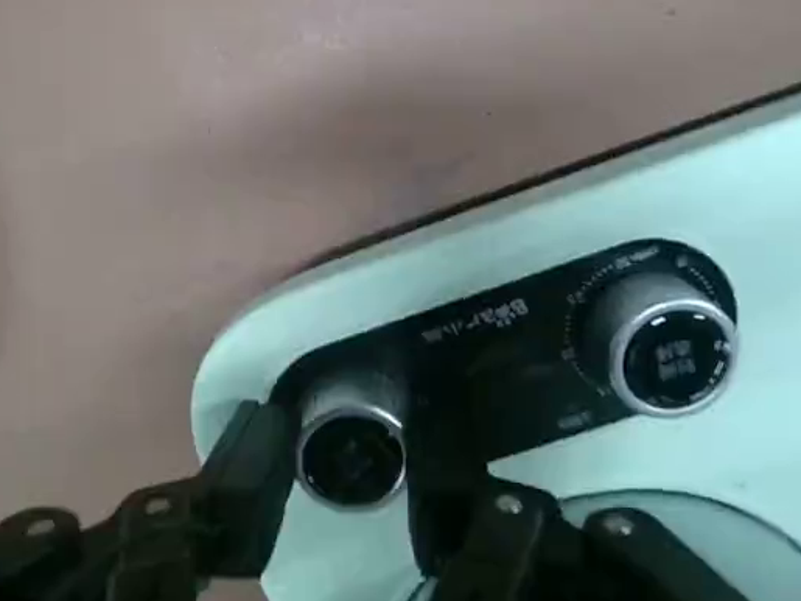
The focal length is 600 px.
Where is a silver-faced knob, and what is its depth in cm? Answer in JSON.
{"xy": [350, 449], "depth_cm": 15.3}
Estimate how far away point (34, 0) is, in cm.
19.6
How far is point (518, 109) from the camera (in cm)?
20.4
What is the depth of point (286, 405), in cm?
17.0
